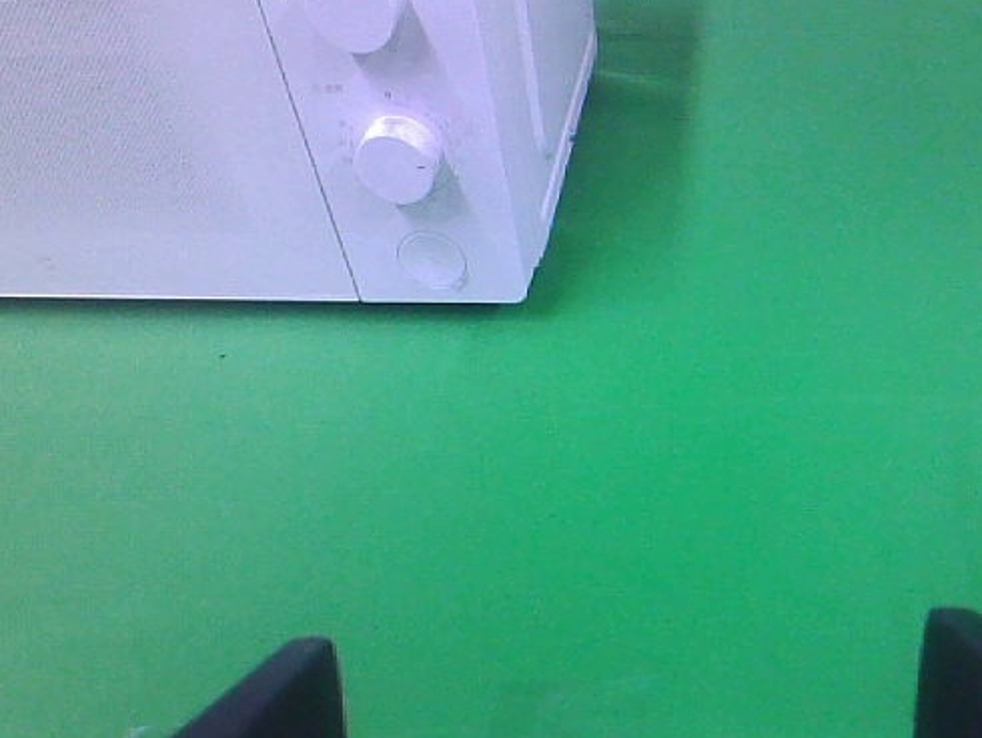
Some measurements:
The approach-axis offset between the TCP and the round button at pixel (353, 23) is 33.9 centimetres.
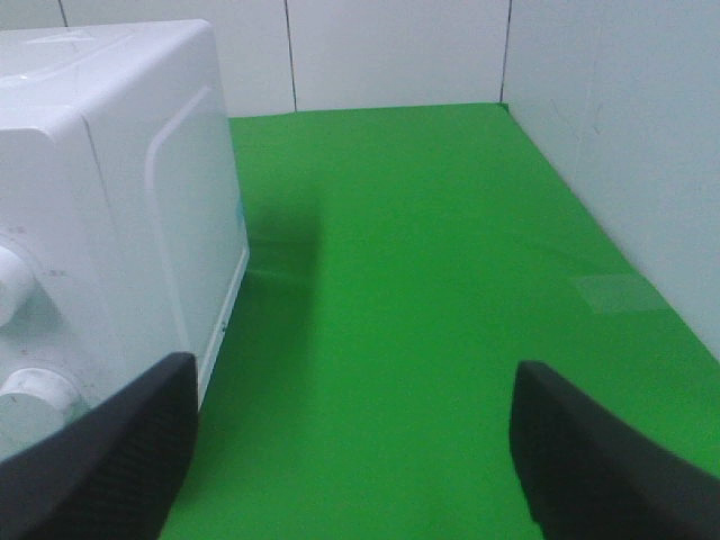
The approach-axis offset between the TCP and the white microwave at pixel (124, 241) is 17.1 centimetres.
